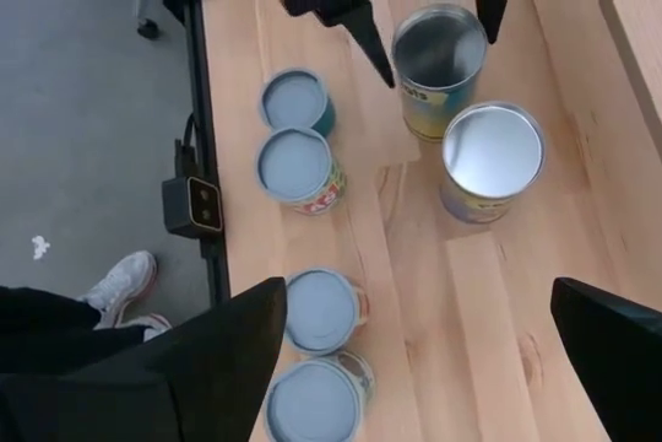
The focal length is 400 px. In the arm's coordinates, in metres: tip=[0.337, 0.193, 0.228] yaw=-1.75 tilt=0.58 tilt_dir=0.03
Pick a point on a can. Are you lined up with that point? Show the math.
Can: at (438, 47)
Where the gripper would land: (438, 302)
Offset right in the picture ≈ 0.006 m
Offset up in the picture ≈ 0.176 m
Picture right, in the arm's axes = (cos(yaw), sin(yaw)) = (cos(-1.75), sin(-1.75)) = (-0.178, -0.984)
Picture up, in the arm's axes = (-sin(yaw), cos(yaw)) = (0.984, -0.178)
Move = offset right × picture right + offset up × picture up = 0.006 × (-0.178, -0.984) + 0.176 × (0.984, -0.178) = (0.172, -0.037) m
New position = tip + move = (0.337, 0.193) + (0.172, -0.037) = (0.509, 0.156) m
Distance to move = √(0.172² + (-0.037)²) = 0.176 m
Lined up (within 0.02 m)? 0.176 ≥ 0.02, so no
